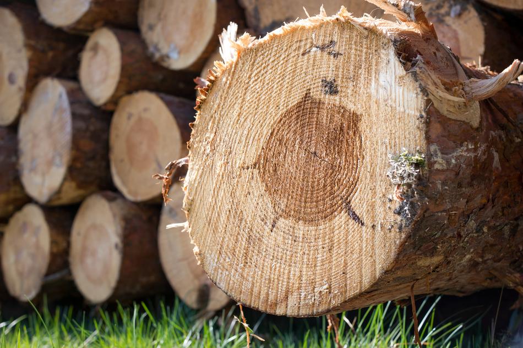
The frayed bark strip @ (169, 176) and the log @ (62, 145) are 55.8cm apart.
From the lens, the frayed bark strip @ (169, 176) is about 91.8cm away.
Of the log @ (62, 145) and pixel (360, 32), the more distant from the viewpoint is the log @ (62, 145).
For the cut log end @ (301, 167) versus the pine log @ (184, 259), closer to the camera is the cut log end.
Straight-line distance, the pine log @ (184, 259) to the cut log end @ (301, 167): 54.2cm.
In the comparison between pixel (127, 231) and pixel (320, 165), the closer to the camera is pixel (320, 165).
